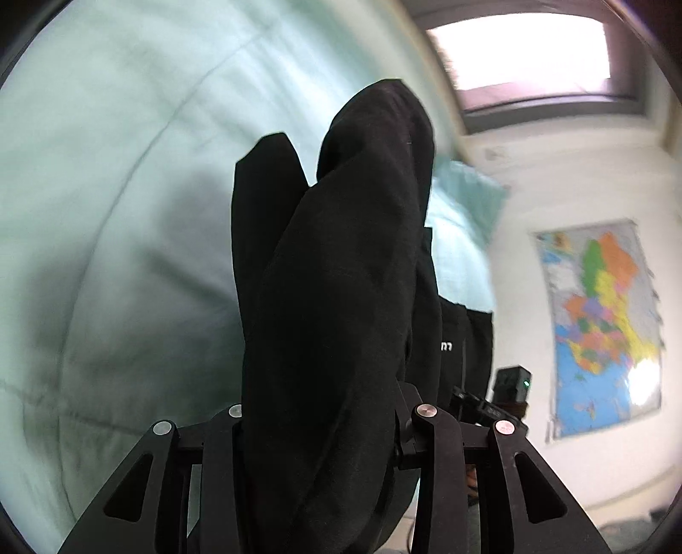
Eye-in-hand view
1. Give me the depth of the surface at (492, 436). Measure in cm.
About 5.9 cm
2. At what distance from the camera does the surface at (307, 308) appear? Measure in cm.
About 7.0 cm
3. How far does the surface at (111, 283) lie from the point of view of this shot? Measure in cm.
About 13.3 cm
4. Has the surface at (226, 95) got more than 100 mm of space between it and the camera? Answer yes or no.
Yes
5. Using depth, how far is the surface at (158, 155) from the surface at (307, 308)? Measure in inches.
About 8.4 in
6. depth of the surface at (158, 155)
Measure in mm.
About 168 mm
